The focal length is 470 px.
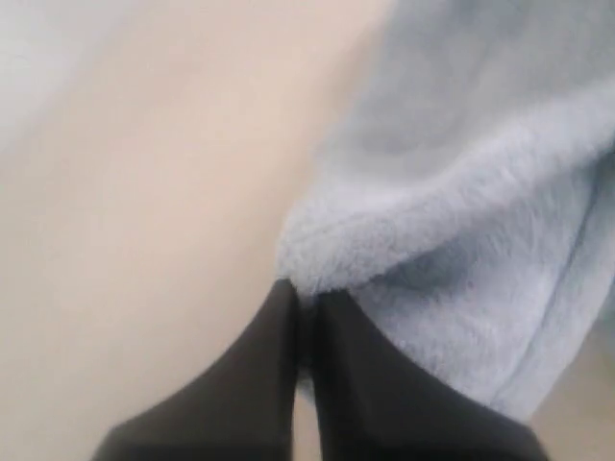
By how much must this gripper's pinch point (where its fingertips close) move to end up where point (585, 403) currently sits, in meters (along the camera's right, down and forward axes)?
(0.111, 0.046, 0.072)

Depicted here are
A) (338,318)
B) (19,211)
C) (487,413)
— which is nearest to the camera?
(487,413)

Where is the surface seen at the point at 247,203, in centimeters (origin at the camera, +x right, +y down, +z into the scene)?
(-3.7, -0.4, 29.9)

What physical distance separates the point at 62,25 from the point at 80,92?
5.6 cm

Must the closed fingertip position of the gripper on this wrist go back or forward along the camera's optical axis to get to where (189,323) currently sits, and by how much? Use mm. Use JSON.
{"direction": "forward", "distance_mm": 167}

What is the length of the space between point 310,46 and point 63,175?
22.4 cm

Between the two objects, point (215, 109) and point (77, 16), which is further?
point (77, 16)

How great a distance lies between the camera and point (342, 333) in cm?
8.7

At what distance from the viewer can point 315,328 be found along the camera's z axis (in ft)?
0.344

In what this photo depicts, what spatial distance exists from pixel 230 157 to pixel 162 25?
0.515ft

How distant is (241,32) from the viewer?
358 mm

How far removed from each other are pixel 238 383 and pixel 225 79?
30.8cm

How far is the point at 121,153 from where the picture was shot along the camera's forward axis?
1.205 ft

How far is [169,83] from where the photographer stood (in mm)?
371

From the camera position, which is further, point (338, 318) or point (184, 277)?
point (184, 277)

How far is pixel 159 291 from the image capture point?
306mm

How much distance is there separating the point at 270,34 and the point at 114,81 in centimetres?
14.7

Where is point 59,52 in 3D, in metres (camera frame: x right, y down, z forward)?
(-0.214, -0.136, 0.415)

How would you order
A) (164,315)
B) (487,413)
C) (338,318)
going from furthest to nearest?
(164,315) → (338,318) → (487,413)

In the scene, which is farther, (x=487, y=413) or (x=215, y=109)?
(x=215, y=109)

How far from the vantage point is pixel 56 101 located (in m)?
0.423

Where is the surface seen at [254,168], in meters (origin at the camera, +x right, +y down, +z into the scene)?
(-0.033, -0.027, 0.308)

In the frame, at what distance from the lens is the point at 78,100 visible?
411 millimetres

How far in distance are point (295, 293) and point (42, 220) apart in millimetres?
340

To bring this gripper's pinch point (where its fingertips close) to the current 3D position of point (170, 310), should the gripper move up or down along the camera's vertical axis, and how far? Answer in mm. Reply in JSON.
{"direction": "down", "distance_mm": 32}

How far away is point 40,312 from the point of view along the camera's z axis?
0.346 meters

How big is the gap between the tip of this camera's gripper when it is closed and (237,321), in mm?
161
